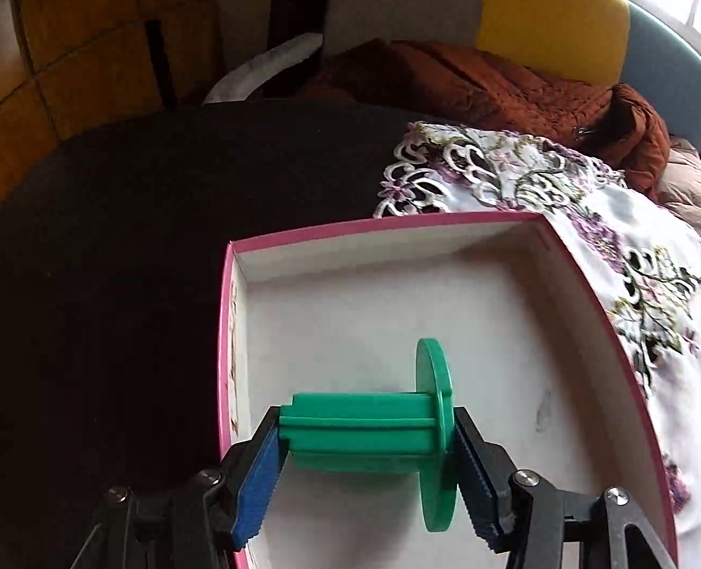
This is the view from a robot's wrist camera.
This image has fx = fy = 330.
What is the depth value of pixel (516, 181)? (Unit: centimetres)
24.4 centimetres
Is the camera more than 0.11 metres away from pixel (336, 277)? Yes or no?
Yes
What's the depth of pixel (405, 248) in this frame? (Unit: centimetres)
17.9 centimetres
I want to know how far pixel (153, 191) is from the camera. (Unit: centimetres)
25.0 centimetres
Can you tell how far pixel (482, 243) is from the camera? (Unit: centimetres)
18.6 centimetres
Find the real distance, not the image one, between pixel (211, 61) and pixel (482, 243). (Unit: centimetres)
123.9 centimetres
